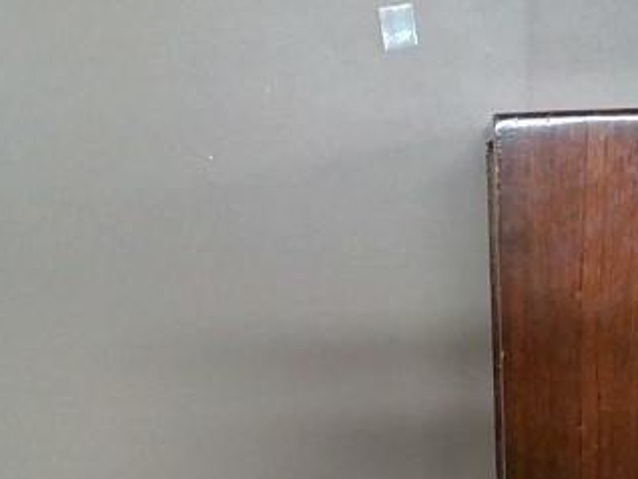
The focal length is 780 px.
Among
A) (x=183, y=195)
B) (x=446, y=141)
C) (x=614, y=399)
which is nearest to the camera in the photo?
(x=614, y=399)

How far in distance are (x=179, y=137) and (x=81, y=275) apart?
0.130 metres

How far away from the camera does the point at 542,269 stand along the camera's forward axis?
1.154ft

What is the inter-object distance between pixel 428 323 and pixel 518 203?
23.8cm

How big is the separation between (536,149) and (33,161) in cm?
40.9

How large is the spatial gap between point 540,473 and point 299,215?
0.932ft

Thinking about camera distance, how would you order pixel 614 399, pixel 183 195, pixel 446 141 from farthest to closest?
pixel 183 195
pixel 446 141
pixel 614 399

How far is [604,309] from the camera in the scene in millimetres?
349

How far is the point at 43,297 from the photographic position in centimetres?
62.7

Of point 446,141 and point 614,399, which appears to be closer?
point 614,399

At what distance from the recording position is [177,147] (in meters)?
0.595

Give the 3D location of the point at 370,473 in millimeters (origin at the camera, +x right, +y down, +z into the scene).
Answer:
(40, 181, 596)

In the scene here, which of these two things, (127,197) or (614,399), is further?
(127,197)

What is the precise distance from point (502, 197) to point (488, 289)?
0.223m

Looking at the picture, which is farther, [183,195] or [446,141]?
[183,195]

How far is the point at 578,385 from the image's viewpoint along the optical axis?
355 mm

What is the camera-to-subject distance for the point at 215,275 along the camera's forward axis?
0.601m

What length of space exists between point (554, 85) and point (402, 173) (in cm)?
12.7

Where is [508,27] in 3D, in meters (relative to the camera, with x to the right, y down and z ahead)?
(0.135, -0.151, 0.542)

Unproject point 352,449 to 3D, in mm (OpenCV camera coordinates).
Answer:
(26, 162, 596)

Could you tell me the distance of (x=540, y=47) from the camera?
1.770ft

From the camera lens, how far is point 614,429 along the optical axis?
13.94 inches

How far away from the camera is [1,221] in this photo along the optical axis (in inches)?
24.64
